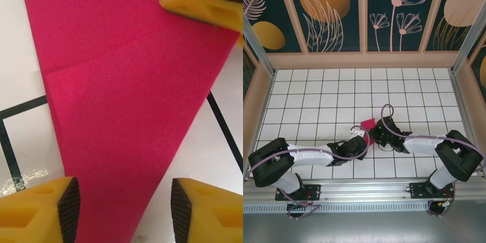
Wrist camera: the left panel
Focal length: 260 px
how far is the paper at (123, 86) away from the gripper tips
In m, please. Format: JSON
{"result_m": 0.043}
